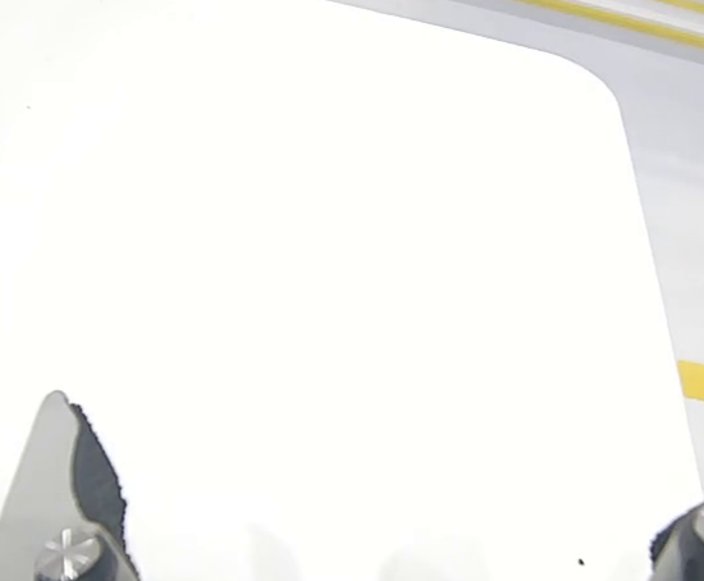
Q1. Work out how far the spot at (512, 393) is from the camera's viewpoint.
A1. 250 mm

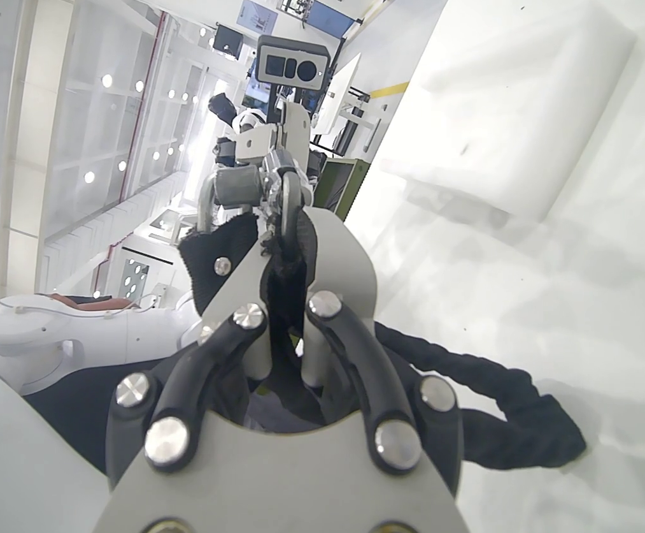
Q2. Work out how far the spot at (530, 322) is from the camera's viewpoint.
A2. 248 mm

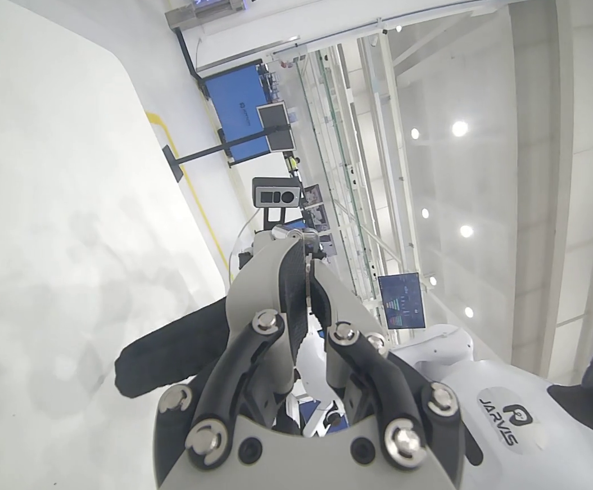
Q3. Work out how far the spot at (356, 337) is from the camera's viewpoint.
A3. 84 mm

